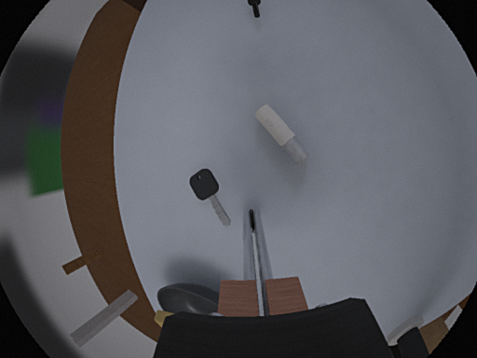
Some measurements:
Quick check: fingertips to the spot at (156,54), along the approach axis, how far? It's 6.8 centimeters.
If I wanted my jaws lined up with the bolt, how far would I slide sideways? Best guess: 0.6 centimeters to the right.
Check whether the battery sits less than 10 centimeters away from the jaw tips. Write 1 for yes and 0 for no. 1
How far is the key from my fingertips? 4.4 centimeters away.
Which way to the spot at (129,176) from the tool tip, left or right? That's left.
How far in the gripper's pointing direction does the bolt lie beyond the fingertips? Close to 2.7 centimeters.
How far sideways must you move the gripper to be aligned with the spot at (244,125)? Should be 0.6 centimeters to the left.
